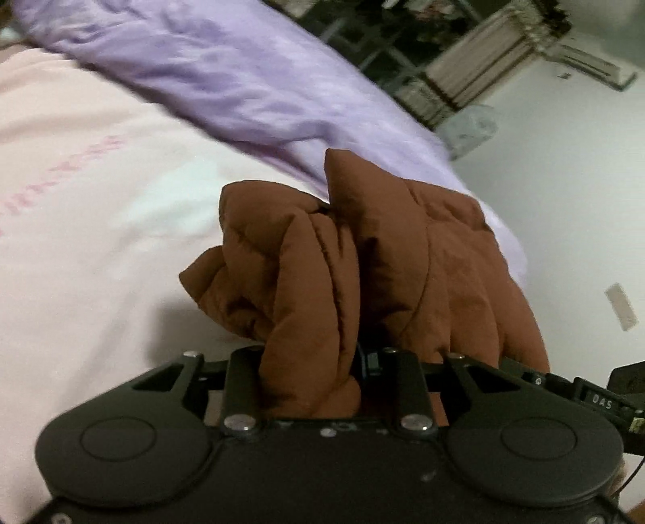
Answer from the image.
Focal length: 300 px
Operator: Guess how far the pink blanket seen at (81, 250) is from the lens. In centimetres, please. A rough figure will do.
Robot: 17 centimetres
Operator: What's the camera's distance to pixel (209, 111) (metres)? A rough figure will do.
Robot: 0.34 metres
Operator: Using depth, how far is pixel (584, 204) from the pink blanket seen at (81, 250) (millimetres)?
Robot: 2075 millimetres
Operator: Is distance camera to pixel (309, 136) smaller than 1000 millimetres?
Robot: yes
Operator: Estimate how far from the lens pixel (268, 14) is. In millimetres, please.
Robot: 1036 millimetres
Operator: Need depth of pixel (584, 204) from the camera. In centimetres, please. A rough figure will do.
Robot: 130 centimetres
